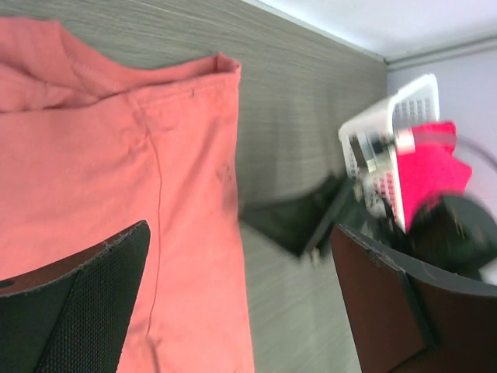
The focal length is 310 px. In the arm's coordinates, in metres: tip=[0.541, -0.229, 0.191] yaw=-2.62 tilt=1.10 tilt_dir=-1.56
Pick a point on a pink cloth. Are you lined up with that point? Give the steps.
Pink cloth: pixel (111, 145)
Going straight down, the gripper lands at: (112, 211)
Error right in the image ≈ -0.002 m
Error up in the image ≈ 0.057 m
Image right, in the arm's axes = (cos(yaw), sin(yaw)) = (cos(-2.62), sin(-2.62)) = (-0.867, -0.498)
Image up, in the arm's axes = (-sin(yaw), cos(yaw)) = (0.498, -0.867)
Move = error right × image right + error up × image up = -0.002 × (-0.867, -0.498) + 0.057 × (0.498, -0.867) = (0.030, -0.048) m
New position = tip + move = (0.541, -0.229) + (0.030, -0.048) = (0.571, -0.277) m
Length of the move = √(0.030² + (-0.048)²) = 0.057 m
Lined up (within 0.02 m)? 0.057 ≥ 0.02, so no
